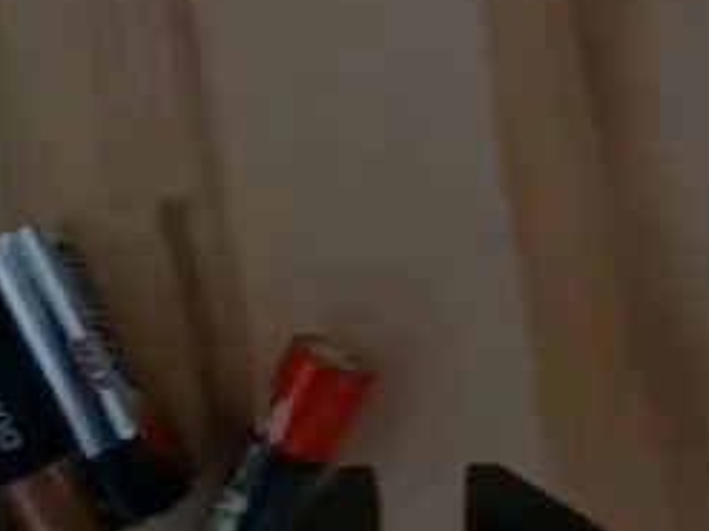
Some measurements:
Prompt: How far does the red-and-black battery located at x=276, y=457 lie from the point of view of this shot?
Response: Close to 137 mm.

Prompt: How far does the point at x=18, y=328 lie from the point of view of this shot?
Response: Close to 138 mm.

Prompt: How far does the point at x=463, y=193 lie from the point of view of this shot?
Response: Close to 138 mm.

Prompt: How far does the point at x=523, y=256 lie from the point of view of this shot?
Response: Close to 137 mm.

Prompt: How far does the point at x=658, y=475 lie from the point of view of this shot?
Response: Close to 137 mm.

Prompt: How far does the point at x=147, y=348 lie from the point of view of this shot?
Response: Close to 146 mm.

